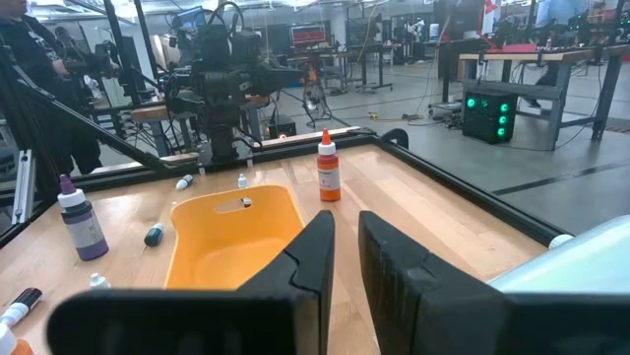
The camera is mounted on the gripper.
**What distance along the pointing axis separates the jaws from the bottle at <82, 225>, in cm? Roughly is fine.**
approximately 27 centimetres

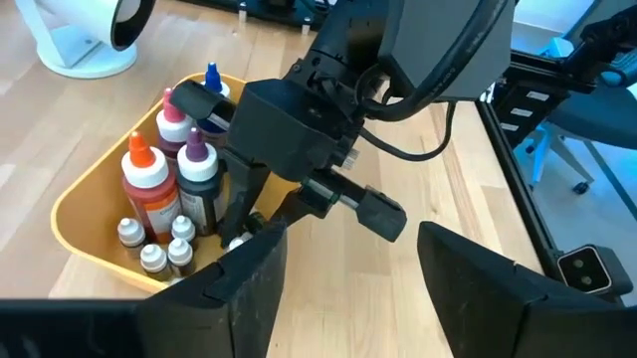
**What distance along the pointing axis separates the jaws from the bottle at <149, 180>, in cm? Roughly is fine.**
approximately 11 centimetres

